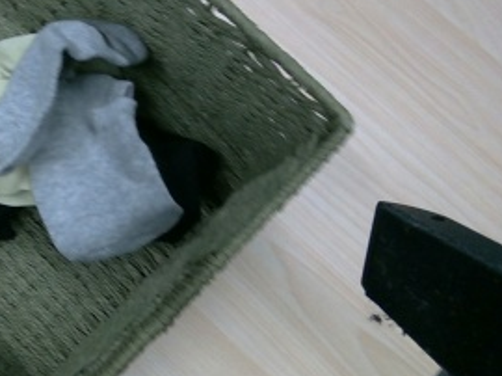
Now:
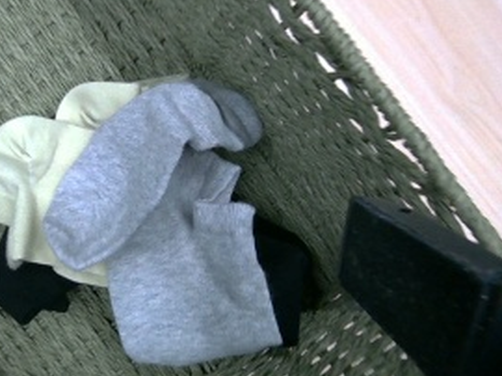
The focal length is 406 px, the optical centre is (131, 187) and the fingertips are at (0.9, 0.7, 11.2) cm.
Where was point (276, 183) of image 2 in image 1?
[179, 104]
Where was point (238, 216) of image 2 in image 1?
[121, 107]
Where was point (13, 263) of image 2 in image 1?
out of view
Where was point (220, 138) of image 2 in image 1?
[99, 51]
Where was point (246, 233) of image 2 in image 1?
[128, 118]
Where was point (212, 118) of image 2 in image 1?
[94, 39]
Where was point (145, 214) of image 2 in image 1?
[44, 118]
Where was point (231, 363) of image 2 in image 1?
[163, 261]
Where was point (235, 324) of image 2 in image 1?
[135, 197]
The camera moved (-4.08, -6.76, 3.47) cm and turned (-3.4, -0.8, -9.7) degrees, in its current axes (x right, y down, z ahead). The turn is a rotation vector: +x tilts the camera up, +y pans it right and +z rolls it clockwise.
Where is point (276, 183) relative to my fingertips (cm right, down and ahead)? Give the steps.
Match in image 1: (179, 104)
Lens distortion: small
Corrected for the turn = (179, 104) rotated by (3.4, 0.8, 9.7) degrees = (201, 88)
Disparity in y = 88 - 183 = -95 px
Pixels from centre = 88 - 187 = -99 px
Depth = (focal length * move down - pixels from centre * move ahead) / disparity = (406 * (-6.76) - (-99) * 3.47) / (-95) = (-2744.56 - (-343.53)) / (-95) = -2401.03 / (-95) = 25.3 cm
Right of the camera = (x - centre x) * depth / focal length = (276 - 131) * 25.3 / 406 = 9.0 cm
Down from the camera = (y - centre y) * depth / focal length = (183 - 187) * 25.3 / 406 = -0.2 cm
Offset = (right, down, depth) - fingertips = (9.0, -0.2, 25.3) - (0.9, 0.7, 11.2) = (8.1, -0.9, 14.1) cm
Would the fingertips close on that exact spot? no
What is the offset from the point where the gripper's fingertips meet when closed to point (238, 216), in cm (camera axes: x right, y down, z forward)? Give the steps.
Match in image 1: (121, 107)
Lens distortion: small
Corrected for the turn = (121, 107) rotated by (3.4, 0.8, 9.7) degrees = (142, 82)
Disparity in y = 82 - 216 = -134 px
Pixels from centre = 82 - 187 = -105 px
Depth = (focal length * move down - pixels from centre * move ahead) / disparity = (406 * (-6.76) - (-105) * 3.47) / (-134) = (-2744.56 - (-364.35)) / (-134) = -2380.21 / (-134) = 17.8 cm
Right of the camera = (x - centre x) * depth / focal length = (238 - 131) * 17.8 / 406 = 4.7 cm
Down from the camera = (y - centre y) * depth / focal length = (216 - 187) * 17.8 / 406 = 1.3 cm
Offset = (right, down, depth) - fingertips = (4.7, 1.3, 17.8) - (0.9, 0.7, 11.2) = (3.8, 0.6, 6.6) cm
Would the fingertips close on that exact spot? no
